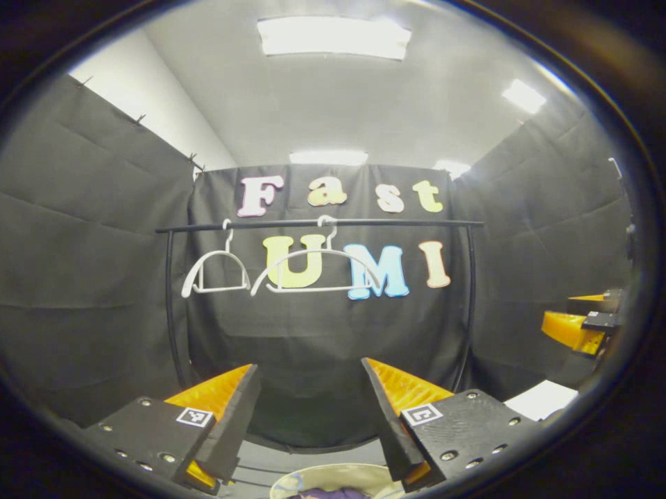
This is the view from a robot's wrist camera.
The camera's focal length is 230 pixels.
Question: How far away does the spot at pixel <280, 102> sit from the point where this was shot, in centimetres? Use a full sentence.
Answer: The depth of the spot at pixel <280, 102> is 210.2 centimetres.

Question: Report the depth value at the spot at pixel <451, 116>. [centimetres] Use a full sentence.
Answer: The distance from the camera to the spot at pixel <451, 116> is 185.8 centimetres.

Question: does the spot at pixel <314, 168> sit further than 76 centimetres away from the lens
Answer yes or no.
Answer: Yes.

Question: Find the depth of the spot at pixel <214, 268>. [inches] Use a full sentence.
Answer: The spot at pixel <214, 268> has a depth from the camera of 42.2 inches.

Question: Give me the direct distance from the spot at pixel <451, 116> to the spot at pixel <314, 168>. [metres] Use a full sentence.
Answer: The segment joining the spot at pixel <451, 116> and the spot at pixel <314, 168> has a length of 1.972 metres.

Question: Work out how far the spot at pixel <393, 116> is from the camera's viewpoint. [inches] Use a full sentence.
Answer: Seen from the camera, the spot at pixel <393, 116> lies at a depth of 84.7 inches.

